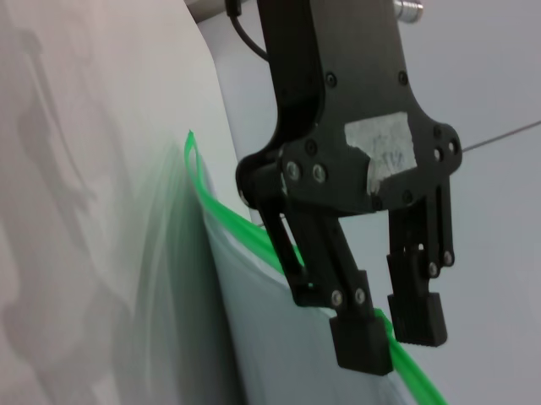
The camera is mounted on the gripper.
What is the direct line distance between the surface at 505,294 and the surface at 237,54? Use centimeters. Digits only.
42.5
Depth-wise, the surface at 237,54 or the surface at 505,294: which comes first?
surface at 505,294
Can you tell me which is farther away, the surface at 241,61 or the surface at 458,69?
surface at 241,61
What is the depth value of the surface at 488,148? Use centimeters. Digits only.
50.1
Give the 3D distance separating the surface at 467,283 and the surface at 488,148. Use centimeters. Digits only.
13.4
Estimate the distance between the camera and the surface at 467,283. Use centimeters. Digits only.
47.9
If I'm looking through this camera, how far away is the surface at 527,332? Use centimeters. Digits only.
45.0
